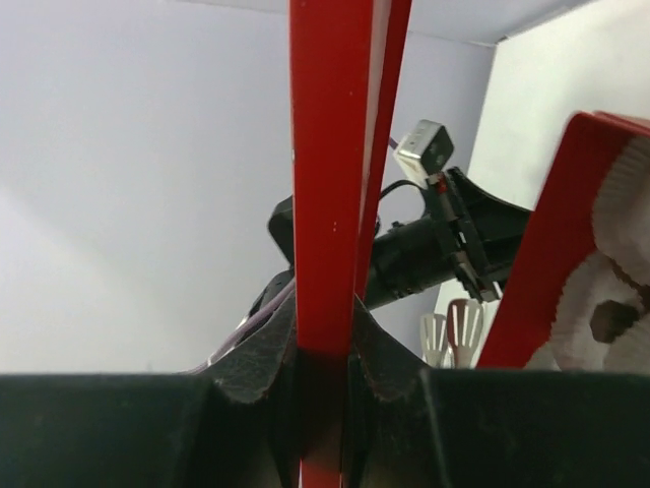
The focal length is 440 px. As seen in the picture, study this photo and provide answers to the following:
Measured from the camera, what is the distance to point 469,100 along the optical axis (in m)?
0.68

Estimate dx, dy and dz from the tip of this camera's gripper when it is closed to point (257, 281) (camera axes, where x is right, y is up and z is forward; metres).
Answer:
(-0.117, -0.047, 0.627)

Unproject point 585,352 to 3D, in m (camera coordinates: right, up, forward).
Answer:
(0.170, -0.070, 0.283)

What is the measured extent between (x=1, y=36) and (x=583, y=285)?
2.814 feet

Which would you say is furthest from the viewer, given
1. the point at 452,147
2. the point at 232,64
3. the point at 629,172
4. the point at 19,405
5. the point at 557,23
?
the point at 232,64

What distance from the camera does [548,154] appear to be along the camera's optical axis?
1.360 ft

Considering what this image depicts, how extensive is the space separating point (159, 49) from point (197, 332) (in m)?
0.48

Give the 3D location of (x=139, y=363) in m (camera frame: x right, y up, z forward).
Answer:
(-0.349, -0.225, 0.833)

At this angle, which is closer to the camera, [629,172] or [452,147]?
[629,172]

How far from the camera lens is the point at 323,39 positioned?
0.06 m

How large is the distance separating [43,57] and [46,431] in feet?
2.76

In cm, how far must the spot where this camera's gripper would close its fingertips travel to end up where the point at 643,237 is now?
20.2

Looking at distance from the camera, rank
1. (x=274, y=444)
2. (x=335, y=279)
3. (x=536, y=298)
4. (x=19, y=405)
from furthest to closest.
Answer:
(x=536, y=298), (x=335, y=279), (x=274, y=444), (x=19, y=405)

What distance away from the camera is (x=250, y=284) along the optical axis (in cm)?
77.9

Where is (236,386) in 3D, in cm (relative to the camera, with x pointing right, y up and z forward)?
(-1.4, -2.3, 7.1)

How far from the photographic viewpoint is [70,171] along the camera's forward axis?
0.74 meters

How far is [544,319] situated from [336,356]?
29.0 cm

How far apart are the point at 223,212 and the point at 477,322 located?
446 millimetres

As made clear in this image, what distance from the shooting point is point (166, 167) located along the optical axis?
2.401 ft

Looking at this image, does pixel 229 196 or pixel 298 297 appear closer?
pixel 298 297

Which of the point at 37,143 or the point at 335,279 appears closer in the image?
the point at 335,279

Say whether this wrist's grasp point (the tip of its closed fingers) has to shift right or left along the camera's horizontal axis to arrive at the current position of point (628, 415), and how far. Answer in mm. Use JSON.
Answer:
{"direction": "right", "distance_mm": 23}

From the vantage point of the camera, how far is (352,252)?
0.08 meters

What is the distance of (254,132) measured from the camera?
0.71 m

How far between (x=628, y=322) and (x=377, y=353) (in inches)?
8.82

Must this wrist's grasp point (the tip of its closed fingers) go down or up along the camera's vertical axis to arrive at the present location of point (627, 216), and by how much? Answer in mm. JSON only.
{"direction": "up", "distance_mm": 35}

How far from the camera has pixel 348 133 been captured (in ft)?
0.23
